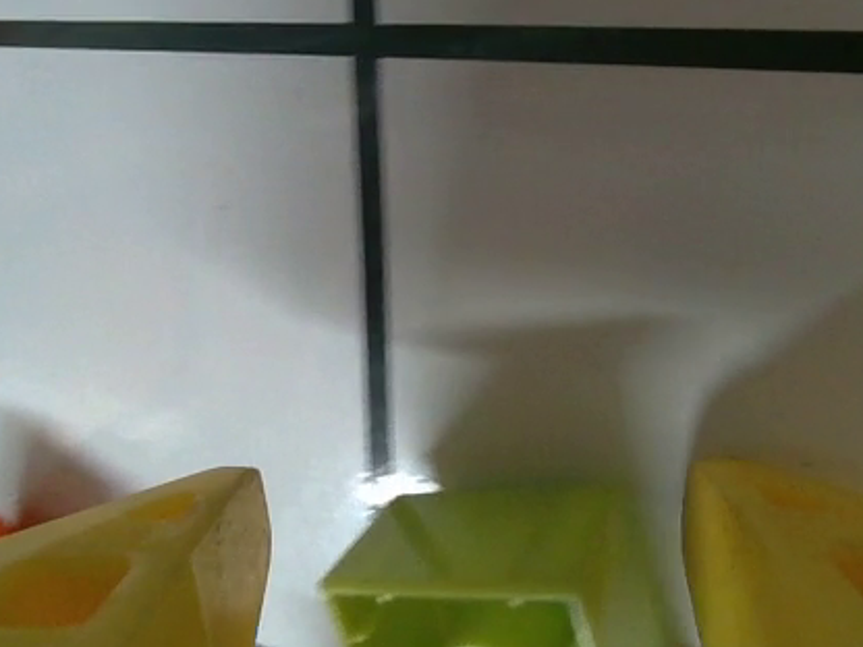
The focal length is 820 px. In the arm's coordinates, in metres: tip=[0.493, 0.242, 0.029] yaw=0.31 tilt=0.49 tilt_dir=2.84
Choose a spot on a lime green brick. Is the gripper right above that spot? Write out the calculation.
Lime green brick: pixel (486, 589)
Going straight down, the gripper lands at: (471, 506)
Offset right in the image ≈ 0.008 m
Offset up in the image ≈ 0.003 m
Image right, in the arm's axes = (cos(yaw), sin(yaw)) = (cos(0.31), sin(0.31)) = (0.952, 0.305)
Image up, in the arm's axes = (-sin(yaw), cos(yaw)) = (-0.305, 0.952)
Move = offset right × image right + offset up × image up = 0.008 × (0.952, 0.305) + 0.003 × (-0.305, 0.952) = (0.007, 0.005) m
New position = tip + move = (0.493, 0.242) + (0.007, 0.005) = (0.500, 0.247) m
Distance to move = √(0.007² + 0.005²) = 0.009 m
Lined up (within 0.02 m)? 0.009 < 0.02, so yes
